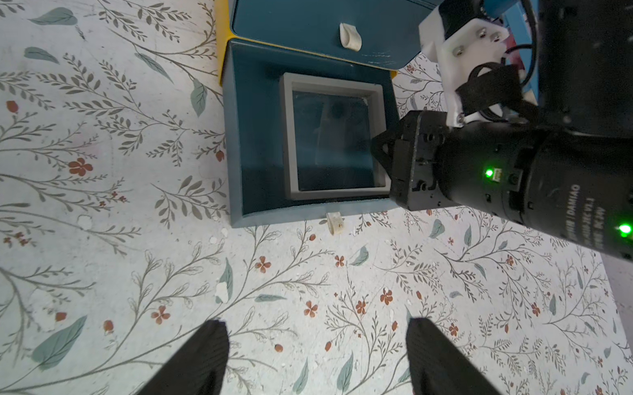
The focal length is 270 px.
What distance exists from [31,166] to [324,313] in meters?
0.263

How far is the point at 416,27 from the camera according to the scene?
23.3 centimetres

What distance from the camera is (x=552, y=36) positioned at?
0.109 m

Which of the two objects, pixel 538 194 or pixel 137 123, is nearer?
pixel 538 194

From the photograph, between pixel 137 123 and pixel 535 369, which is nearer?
pixel 137 123

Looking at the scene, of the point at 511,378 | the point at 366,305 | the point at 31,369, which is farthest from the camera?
the point at 511,378

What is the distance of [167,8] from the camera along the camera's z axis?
279mm

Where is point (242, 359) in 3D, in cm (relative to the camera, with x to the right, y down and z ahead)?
(-6.1, 12.5, 23.7)

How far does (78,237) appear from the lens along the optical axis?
0.211 meters

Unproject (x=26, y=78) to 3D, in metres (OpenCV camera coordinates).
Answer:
(-0.232, -0.091, 0.219)

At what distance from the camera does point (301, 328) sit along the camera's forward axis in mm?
261

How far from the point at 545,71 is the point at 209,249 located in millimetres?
253

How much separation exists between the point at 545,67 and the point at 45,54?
353 millimetres

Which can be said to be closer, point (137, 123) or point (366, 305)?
point (137, 123)

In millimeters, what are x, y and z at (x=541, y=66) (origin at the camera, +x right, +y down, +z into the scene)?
(103, -56, 118)

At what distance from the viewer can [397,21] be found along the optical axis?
0.224 m

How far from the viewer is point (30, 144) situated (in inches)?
8.31

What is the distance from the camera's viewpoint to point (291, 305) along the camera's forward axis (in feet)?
0.859

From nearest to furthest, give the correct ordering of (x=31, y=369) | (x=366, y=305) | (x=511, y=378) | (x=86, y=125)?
1. (x=31, y=369)
2. (x=86, y=125)
3. (x=366, y=305)
4. (x=511, y=378)

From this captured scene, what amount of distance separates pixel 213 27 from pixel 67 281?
259 mm

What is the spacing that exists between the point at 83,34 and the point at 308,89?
8.12 inches

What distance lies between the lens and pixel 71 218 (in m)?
0.212

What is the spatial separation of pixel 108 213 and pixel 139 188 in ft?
0.090
